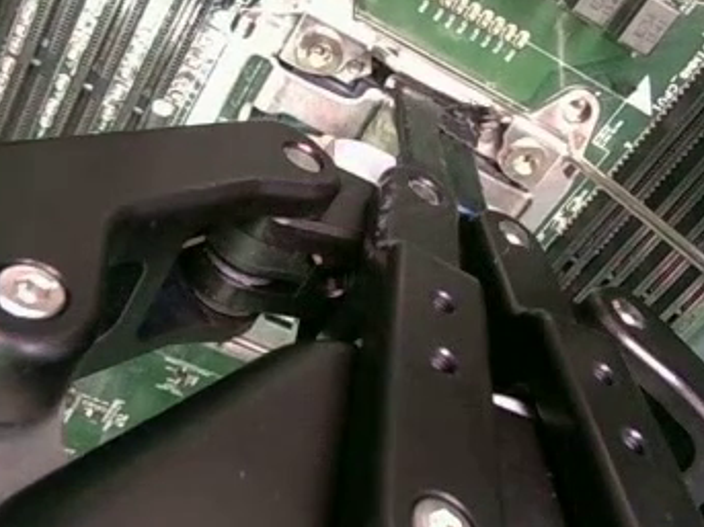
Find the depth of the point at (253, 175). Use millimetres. 102 mm from the camera.
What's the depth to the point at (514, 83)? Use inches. Close to 6.1 in.
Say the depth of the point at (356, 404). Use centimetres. Around 8.0 cm.
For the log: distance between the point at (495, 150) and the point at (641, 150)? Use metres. 0.031 m
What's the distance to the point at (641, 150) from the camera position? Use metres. I'd estimate 0.164 m.
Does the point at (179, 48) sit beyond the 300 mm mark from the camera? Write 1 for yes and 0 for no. 0
